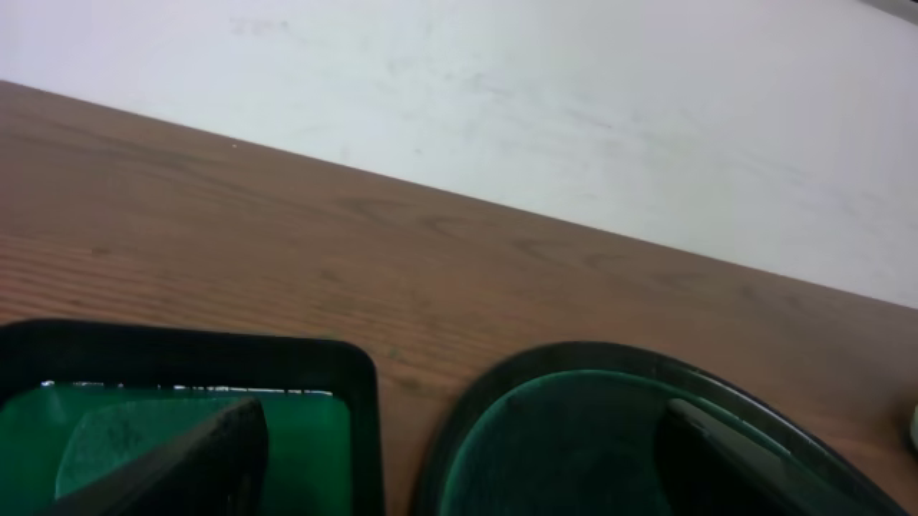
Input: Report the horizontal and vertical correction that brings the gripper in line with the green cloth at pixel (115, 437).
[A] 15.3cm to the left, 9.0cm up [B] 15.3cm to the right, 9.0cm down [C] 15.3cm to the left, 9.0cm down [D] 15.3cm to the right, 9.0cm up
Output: [C] 15.3cm to the left, 9.0cm down
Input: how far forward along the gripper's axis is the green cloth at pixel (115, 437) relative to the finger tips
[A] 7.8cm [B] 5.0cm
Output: [A] 7.8cm
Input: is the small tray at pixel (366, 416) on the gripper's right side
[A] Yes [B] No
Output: [B] No
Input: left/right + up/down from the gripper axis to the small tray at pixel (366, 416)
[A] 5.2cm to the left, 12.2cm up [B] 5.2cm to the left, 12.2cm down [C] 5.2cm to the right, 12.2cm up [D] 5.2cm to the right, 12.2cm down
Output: [B] 5.2cm to the left, 12.2cm down
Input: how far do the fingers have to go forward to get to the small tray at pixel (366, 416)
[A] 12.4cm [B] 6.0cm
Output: [A] 12.4cm
